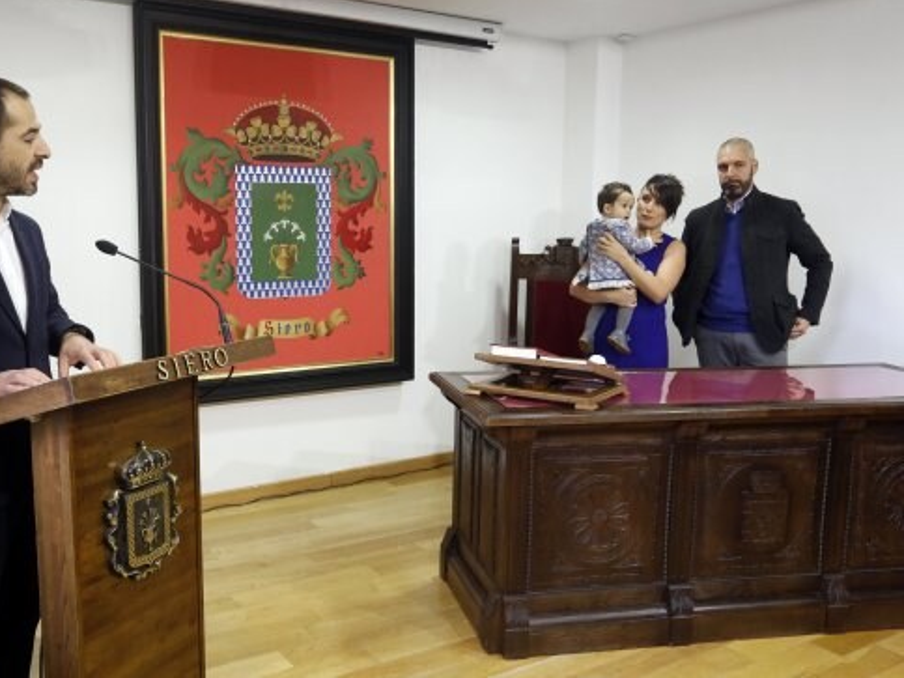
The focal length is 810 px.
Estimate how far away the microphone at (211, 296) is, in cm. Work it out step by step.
Opposite edges: (97, 240), (233, 340)
Actual size across the view ≈ 36.5 cm
Size in the image = √((233 − 97)² + (340 − 240)²) = 169 px
Distance = focal length × actual size ÷ size in the image = 810 × 36.5 ÷ 169 = 174.9 cm
